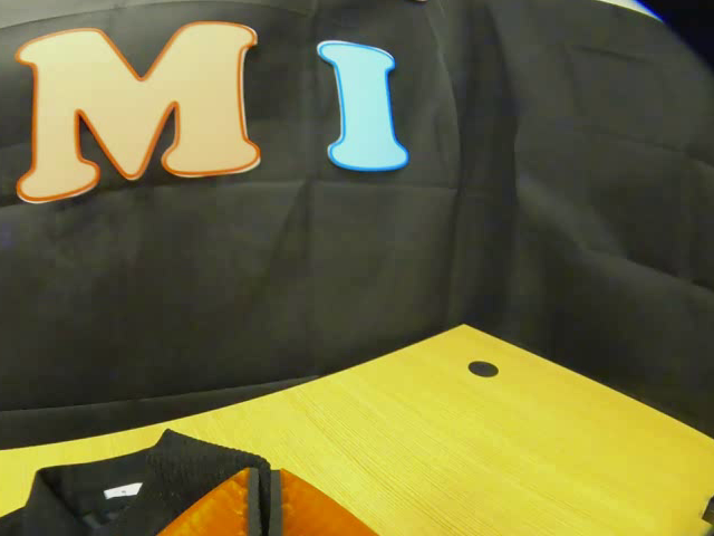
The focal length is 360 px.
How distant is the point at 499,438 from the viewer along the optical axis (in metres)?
0.373

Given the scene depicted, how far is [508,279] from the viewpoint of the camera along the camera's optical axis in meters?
0.701

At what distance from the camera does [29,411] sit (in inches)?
12.07

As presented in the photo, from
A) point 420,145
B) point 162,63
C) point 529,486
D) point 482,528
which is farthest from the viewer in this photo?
point 420,145

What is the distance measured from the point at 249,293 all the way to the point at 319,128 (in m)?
0.315

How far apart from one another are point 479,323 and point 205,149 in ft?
2.062

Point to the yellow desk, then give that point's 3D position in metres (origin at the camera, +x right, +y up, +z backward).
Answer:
(450, 460), at (0.119, -0.234, -0.332)

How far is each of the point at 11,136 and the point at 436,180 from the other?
0.699 meters

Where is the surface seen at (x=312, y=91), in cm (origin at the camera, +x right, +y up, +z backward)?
(-5.1, 32.9, -50.7)

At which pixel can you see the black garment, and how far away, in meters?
(80, 510), 0.170 meters

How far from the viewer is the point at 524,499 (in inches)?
10.40

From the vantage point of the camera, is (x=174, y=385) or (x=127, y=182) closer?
(x=127, y=182)

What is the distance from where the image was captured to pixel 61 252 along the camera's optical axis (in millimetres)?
337

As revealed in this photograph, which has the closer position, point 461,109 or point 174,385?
point 174,385

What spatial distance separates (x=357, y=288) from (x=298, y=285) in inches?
4.56

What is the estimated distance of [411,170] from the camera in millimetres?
618

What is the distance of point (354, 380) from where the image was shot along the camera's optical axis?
1.634ft

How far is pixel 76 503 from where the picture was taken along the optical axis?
0.573ft

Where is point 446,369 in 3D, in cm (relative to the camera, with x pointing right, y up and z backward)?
(15.5, -18.1, -54.7)
